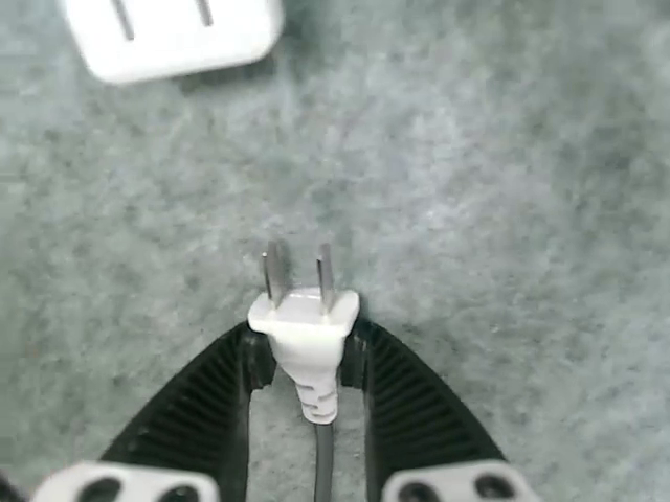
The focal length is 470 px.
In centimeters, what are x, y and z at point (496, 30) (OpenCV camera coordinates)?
(2.9, -4.2, 8.9)

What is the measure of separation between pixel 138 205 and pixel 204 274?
21 millimetres

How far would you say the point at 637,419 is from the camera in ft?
0.44

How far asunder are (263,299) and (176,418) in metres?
0.03

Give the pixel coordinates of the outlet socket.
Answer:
(173, 31)

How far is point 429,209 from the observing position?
0.344 feet

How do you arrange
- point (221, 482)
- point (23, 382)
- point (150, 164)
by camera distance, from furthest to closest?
point (23, 382) > point (150, 164) > point (221, 482)

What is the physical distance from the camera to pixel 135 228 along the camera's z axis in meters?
0.10

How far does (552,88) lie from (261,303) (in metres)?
0.08

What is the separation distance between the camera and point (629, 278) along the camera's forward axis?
11.4cm

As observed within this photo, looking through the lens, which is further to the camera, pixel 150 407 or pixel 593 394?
pixel 593 394

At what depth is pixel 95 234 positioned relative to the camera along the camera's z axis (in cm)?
10.5

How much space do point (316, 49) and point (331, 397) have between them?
0.270ft

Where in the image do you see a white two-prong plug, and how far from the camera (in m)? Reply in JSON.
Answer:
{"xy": [305, 315], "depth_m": 0.109}

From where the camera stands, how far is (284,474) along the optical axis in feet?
0.45

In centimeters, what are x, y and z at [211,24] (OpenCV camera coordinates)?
(-2.1, -3.7, 7.6)

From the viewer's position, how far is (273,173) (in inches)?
3.95

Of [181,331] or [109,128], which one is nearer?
[109,128]

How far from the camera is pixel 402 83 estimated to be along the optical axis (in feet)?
0.30
